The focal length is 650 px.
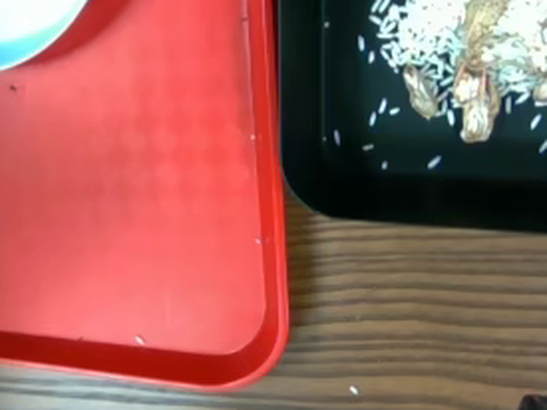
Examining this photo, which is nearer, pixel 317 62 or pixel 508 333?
pixel 317 62

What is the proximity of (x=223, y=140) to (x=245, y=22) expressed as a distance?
0.186 ft

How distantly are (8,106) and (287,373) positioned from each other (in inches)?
8.20

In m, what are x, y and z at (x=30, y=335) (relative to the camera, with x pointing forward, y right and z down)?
(0.385, -0.150, 0.080)

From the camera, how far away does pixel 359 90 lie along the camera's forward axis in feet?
0.951

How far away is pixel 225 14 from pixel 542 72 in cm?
13.5

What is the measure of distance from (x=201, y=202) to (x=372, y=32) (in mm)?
117

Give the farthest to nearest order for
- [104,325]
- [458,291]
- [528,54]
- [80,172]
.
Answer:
[104,325], [80,172], [458,291], [528,54]

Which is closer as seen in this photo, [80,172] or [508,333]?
[508,333]

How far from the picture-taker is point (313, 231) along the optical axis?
32.0 centimetres

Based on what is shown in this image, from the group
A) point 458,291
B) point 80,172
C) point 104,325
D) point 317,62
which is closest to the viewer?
point 317,62

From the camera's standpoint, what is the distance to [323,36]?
0.936 ft

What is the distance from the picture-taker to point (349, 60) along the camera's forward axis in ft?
0.942

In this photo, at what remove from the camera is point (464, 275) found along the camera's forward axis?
0.309 m

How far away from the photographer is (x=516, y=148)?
28.2 cm

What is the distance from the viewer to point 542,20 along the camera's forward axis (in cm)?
26.0

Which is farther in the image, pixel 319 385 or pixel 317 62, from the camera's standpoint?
pixel 319 385

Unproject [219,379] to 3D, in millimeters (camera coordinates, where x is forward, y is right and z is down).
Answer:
(345, -29, 93)

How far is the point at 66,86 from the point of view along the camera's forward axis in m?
0.325

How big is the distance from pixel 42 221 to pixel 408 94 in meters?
0.210

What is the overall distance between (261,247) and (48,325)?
0.488ft

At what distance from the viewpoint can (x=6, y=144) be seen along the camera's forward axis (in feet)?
1.133

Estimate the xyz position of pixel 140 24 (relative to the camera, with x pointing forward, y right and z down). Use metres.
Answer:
(0.305, -0.065, -0.087)
